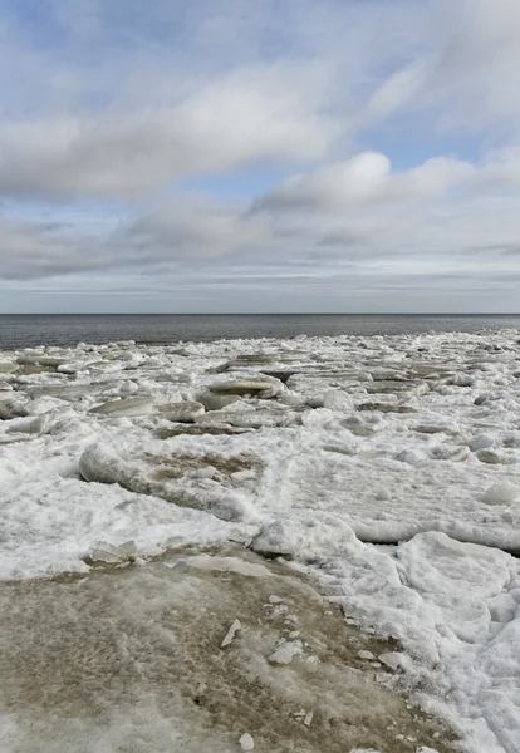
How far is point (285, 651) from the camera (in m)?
2.301
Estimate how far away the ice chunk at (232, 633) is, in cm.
243.8
